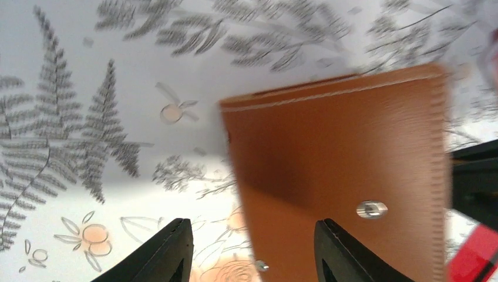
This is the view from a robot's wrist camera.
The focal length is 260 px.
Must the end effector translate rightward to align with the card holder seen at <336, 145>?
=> yes
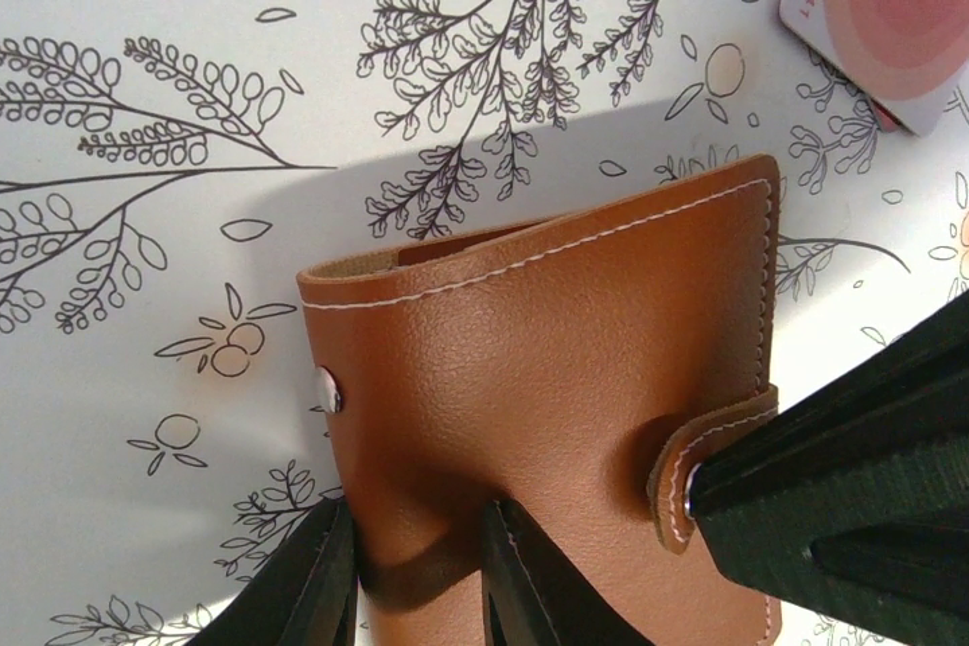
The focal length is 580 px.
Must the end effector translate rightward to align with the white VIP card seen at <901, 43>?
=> yes
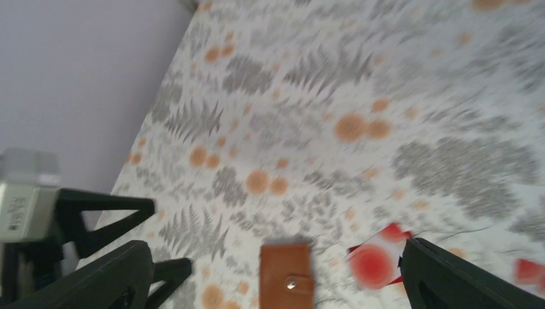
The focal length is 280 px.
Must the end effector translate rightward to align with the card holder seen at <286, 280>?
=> yes
